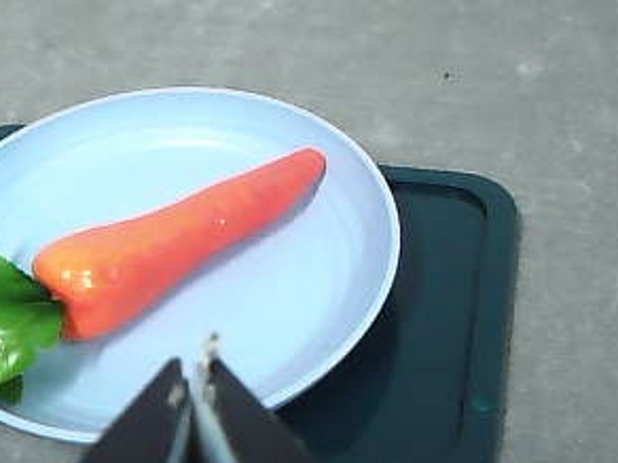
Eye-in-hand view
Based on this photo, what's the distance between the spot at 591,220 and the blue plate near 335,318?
Roughly 12.6 centimetres
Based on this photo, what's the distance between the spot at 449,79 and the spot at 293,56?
Roughly 8.4 centimetres
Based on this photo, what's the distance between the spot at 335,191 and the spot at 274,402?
Roughly 11.9 centimetres
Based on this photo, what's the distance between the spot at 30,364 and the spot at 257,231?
Roughly 11.4 centimetres
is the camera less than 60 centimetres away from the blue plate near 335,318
Yes
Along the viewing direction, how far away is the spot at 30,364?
Roughly 33.0 centimetres
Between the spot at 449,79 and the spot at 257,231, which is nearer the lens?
The spot at 257,231
